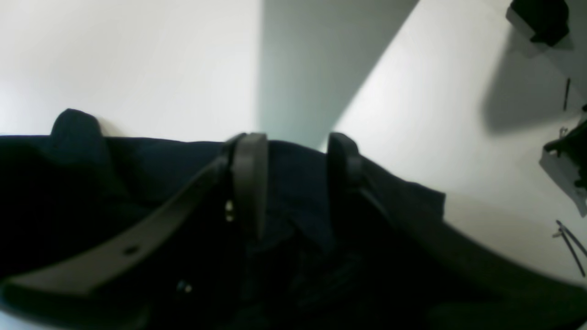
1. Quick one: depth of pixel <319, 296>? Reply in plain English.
Close to 170 mm.
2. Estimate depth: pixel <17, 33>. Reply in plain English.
Somewhere near 269 mm.
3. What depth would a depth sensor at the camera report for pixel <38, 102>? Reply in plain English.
Estimated at 251 mm.
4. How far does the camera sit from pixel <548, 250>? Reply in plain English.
It's 208 mm away.
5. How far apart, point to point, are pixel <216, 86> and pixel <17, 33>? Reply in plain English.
The distance is about 239 mm.
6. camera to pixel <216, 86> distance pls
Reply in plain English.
It's about 247 mm away.
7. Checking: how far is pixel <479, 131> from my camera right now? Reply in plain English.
About 229 mm.
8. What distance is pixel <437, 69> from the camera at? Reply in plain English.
Its depth is about 242 mm.
